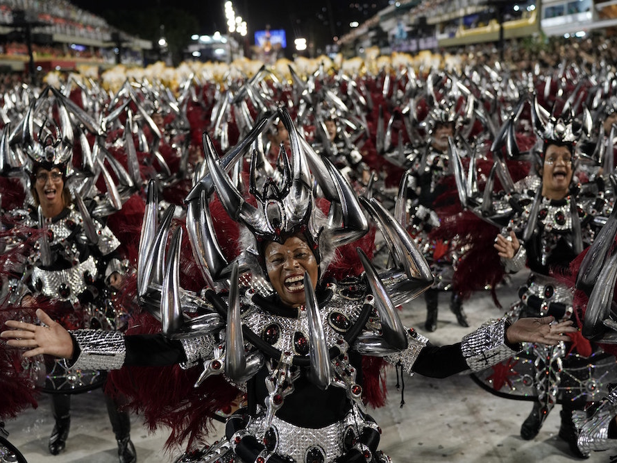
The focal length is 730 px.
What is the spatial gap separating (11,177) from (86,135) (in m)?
1.27

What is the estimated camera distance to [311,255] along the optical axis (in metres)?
2.22

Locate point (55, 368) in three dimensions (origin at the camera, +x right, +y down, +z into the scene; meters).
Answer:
(-1.31, 0.71, 3.79)

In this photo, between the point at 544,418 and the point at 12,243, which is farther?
the point at 544,418

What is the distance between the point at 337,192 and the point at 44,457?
272cm

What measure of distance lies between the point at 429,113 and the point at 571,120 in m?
2.39

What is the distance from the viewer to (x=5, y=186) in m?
4.53

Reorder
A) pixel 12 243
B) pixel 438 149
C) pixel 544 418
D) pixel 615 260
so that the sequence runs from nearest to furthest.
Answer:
1. pixel 615 260
2. pixel 12 243
3. pixel 544 418
4. pixel 438 149

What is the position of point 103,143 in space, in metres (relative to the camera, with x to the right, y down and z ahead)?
(-1.21, -0.52, 4.31)

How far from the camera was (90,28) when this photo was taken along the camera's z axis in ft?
148

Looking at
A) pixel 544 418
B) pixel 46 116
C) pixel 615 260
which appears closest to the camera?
pixel 615 260

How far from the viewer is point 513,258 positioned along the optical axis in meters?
3.48

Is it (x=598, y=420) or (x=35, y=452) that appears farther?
(x=35, y=452)

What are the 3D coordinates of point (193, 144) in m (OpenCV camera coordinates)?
(-1.28, -0.97, 8.18)

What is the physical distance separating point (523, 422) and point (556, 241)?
1.13 m

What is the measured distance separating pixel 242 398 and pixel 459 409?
2.06 metres

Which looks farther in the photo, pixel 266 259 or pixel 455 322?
pixel 455 322

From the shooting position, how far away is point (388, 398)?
15.1 ft

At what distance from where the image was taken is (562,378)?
11.9ft

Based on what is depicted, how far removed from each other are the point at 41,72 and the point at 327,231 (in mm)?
28903

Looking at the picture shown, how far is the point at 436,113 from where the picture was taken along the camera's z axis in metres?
5.74

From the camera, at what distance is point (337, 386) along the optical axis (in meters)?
2.20

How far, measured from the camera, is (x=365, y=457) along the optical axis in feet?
7.29
